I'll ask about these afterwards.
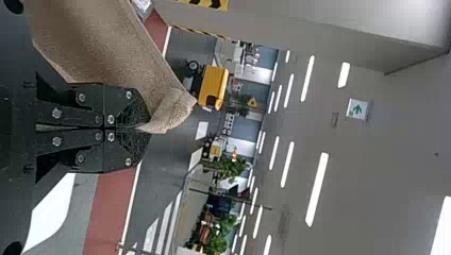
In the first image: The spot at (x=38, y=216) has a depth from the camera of 1.4 feet.
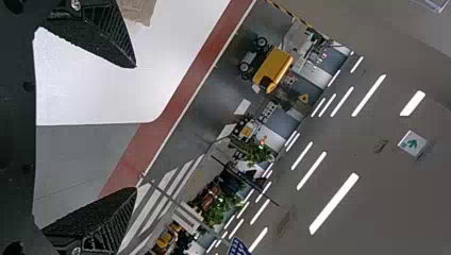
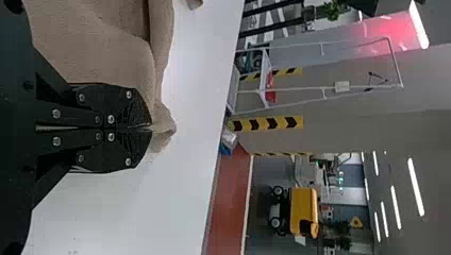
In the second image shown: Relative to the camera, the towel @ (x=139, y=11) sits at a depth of 1.1 feet.
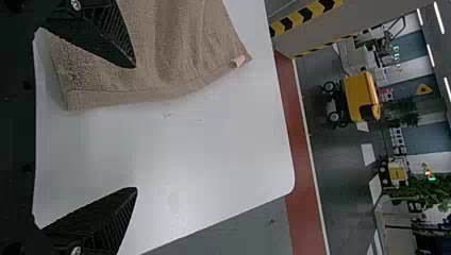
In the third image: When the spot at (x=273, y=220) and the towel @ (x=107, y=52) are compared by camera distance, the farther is the spot at (x=273, y=220).
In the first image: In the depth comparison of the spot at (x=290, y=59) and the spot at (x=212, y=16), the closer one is the spot at (x=212, y=16).
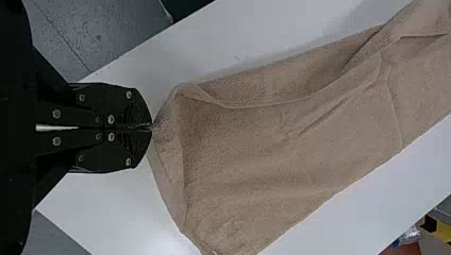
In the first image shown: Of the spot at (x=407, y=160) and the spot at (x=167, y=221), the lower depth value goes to the spot at (x=407, y=160).
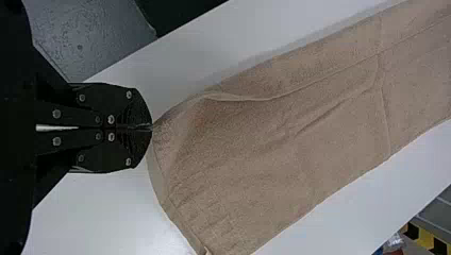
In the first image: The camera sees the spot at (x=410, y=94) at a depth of 7.4 feet.
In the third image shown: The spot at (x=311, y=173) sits 20.4 feet from the camera.
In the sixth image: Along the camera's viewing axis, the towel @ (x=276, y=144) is 1.2 feet out.
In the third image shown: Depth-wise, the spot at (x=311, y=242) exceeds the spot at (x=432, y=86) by 20.4 feet.
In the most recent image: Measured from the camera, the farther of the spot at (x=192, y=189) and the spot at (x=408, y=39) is the spot at (x=408, y=39).
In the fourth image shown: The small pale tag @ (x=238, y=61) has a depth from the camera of 1.3 feet.
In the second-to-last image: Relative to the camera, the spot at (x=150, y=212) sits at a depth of 1.0 feet.
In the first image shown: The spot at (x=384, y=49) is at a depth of 7.0 feet.
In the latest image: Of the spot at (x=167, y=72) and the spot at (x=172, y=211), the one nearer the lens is the spot at (x=167, y=72).
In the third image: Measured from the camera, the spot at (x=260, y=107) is 7.9 feet away.
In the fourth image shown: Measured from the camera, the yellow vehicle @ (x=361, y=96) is 11.7 feet away.
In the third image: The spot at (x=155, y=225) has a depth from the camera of 1.2 feet.
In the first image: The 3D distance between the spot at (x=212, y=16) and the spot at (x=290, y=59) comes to 26.7 feet.
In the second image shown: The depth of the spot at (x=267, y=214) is 24.5 feet.
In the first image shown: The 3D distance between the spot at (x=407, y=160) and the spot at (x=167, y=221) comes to 15.6 feet.
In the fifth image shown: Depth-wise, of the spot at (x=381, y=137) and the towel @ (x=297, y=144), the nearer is the towel @ (x=297, y=144).
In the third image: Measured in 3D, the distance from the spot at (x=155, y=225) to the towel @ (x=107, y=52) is 0.8 feet.
